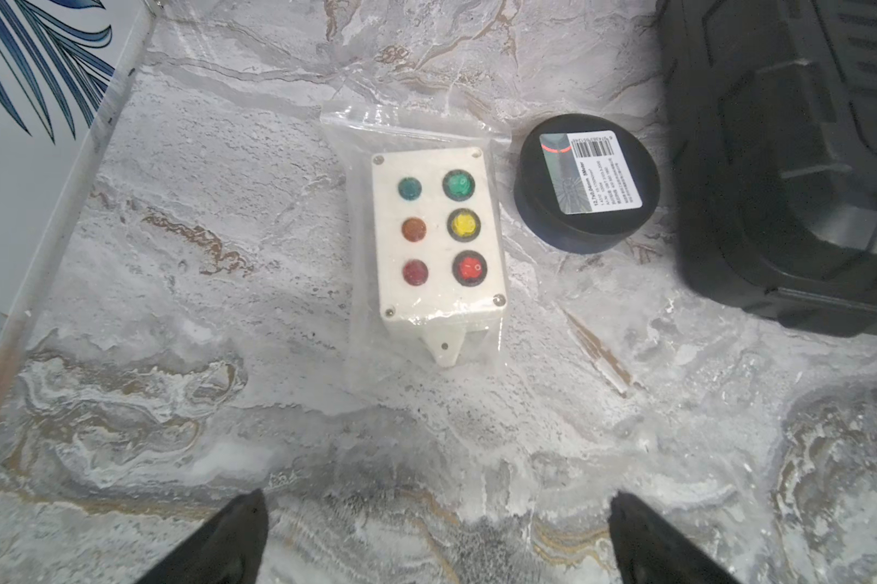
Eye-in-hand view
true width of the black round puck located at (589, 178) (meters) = 0.082
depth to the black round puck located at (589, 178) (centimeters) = 21.1
